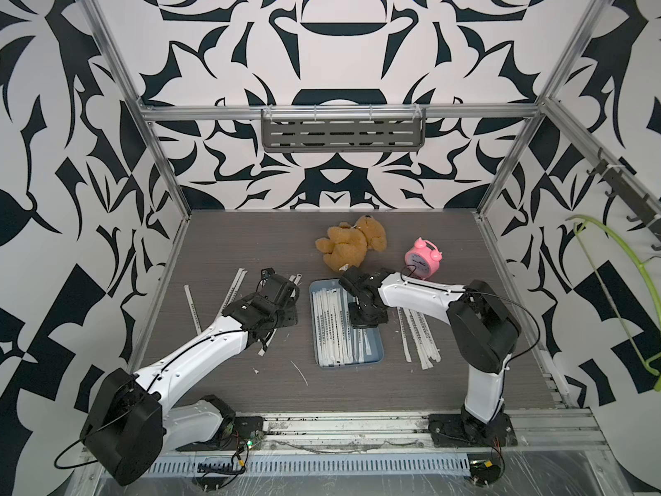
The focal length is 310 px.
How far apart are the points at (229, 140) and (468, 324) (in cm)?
89.0
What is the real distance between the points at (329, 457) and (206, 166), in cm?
96.3
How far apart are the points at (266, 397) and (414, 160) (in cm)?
89.2
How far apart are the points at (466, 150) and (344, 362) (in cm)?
80.7
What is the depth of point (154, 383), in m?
0.434
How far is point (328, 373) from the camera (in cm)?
85.2
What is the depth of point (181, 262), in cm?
108.8
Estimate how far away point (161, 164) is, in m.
1.070
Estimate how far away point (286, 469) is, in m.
0.716
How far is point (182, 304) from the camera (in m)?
0.971
